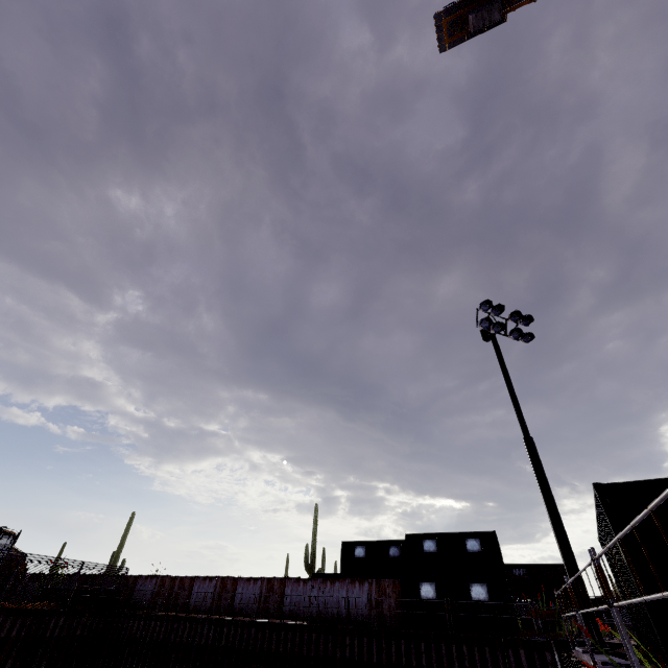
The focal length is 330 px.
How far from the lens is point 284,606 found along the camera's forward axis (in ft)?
72.7

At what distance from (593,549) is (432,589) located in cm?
1948

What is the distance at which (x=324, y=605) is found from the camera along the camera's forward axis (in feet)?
70.0

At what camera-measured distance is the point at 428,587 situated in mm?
19859

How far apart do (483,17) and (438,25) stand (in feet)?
15.0

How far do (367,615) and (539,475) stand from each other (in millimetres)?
15839

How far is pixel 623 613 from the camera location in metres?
31.2

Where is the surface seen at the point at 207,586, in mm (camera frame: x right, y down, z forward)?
(-9504, 18891, 25031)

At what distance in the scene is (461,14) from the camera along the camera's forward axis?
33.3 metres

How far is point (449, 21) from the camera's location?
3422 centimetres

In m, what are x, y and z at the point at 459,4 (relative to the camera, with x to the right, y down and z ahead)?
(12.52, -32.78, 33.25)

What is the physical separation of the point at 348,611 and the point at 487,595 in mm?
8393

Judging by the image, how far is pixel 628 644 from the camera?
158 inches

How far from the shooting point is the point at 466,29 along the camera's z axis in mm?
34562

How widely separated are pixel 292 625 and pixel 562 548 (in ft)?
54.9

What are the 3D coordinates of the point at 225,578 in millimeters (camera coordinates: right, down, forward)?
(-8025, 18183, 24812)

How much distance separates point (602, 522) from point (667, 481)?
6.28 feet

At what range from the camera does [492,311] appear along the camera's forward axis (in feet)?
48.5
